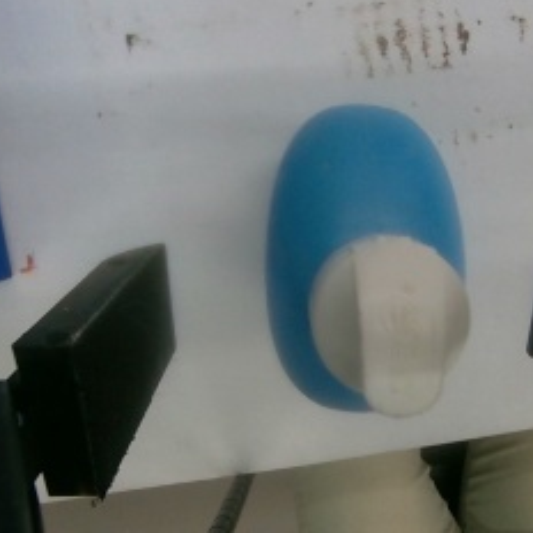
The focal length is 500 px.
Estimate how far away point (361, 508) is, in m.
0.44
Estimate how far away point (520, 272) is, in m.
0.30
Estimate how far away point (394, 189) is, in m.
0.12
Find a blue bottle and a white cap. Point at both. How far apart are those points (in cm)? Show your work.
Blue bottle: at (366, 263), depth ≈ 9.8 cm
White cap: at (389, 302), depth ≈ 9.3 cm
Gap across the image ≈ 0.8 cm
Depth gap = 9.8 − 9.3 = 0.5 cm
Distance = √(gap across the image² + depth gap²) = √(0.8² + 0.5²) = 0.9 cm
